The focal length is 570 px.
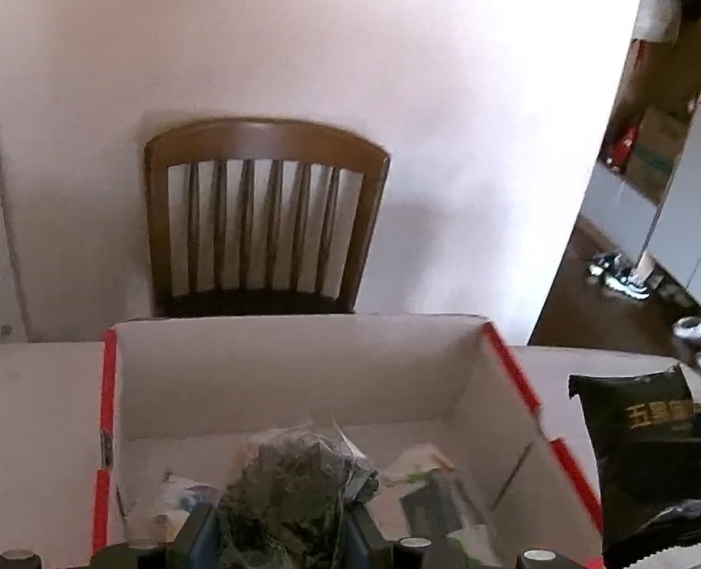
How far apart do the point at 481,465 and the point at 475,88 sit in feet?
2.914

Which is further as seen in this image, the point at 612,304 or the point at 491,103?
the point at 612,304

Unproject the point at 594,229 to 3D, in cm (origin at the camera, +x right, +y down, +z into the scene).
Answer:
(131.3, -33.2, 287.7)

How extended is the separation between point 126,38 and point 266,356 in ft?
2.530

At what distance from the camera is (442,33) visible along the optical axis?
1.026 metres

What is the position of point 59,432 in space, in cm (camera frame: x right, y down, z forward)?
(-22.7, 11.0, 39.3)

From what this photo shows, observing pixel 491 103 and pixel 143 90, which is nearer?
pixel 143 90

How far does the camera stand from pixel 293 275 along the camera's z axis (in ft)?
3.890

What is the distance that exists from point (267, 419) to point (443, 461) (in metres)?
0.141

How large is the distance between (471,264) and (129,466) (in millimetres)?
1092

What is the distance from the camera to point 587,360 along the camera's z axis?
0.605 metres

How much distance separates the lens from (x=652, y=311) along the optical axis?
2.443m

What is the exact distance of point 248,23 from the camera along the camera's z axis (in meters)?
0.936

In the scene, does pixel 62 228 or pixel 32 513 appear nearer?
pixel 32 513

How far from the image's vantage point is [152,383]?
0.376 m

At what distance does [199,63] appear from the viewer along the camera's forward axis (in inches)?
37.49

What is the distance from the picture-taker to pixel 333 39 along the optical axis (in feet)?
3.245

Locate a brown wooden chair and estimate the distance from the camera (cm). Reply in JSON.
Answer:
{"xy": [265, 215], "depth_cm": 113.2}
